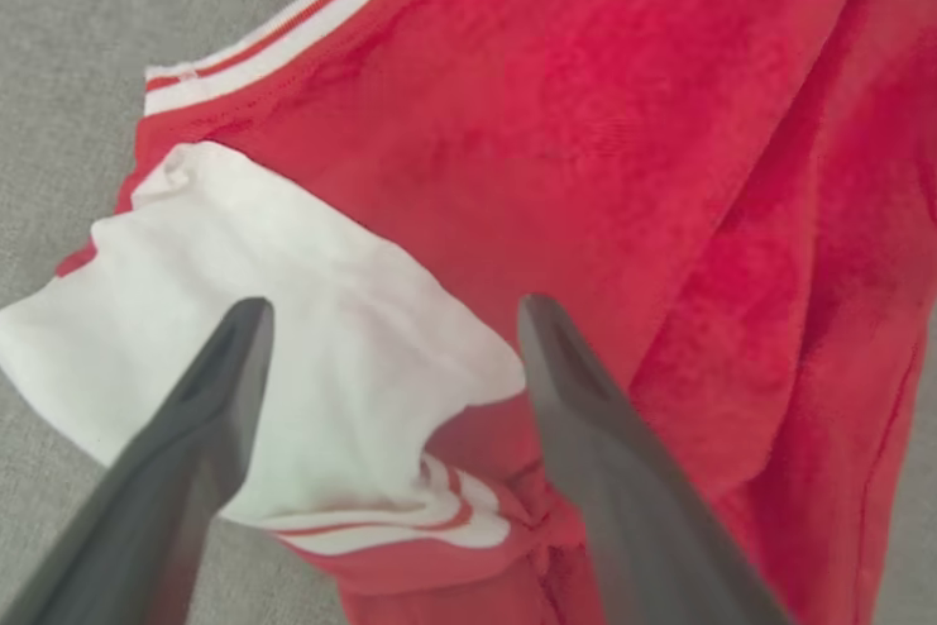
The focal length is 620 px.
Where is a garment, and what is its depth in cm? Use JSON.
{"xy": [606, 101], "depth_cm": 16.0}
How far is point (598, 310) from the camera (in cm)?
14.9
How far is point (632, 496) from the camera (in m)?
0.068
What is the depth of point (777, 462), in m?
0.158
